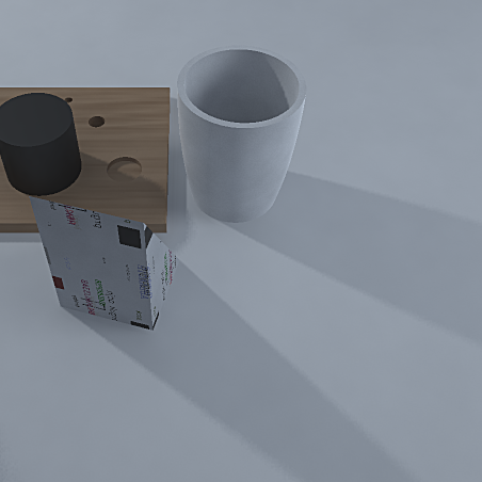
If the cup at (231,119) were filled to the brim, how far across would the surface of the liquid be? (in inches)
Around 2.6 inches
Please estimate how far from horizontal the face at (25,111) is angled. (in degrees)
Around 0°
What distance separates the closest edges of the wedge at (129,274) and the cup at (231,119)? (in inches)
Around 1.6 inches
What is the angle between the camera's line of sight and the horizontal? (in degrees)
Around 52°
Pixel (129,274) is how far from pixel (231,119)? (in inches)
Around 5.9 inches
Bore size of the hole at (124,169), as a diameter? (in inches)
Around 0.9 inches
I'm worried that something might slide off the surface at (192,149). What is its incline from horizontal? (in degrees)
Around 87°
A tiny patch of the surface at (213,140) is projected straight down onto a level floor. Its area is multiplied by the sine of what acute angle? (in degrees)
Around 1°
